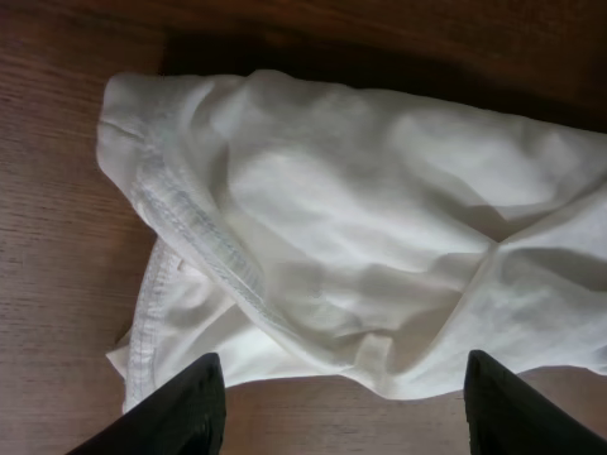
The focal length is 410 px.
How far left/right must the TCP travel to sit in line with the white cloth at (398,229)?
Right 1.9 centimetres

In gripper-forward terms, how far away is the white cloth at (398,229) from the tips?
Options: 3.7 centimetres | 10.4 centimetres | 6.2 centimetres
6.2 centimetres

